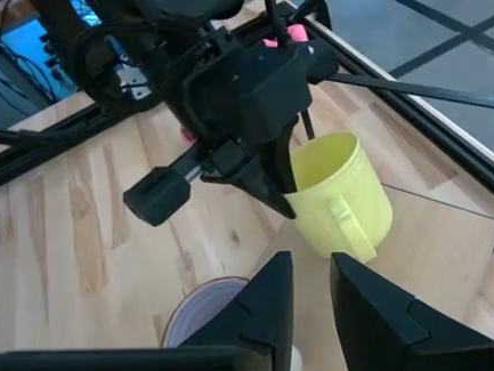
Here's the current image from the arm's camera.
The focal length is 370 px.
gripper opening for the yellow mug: 78 mm
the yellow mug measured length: 118 mm
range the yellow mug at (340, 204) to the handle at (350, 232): 26 mm
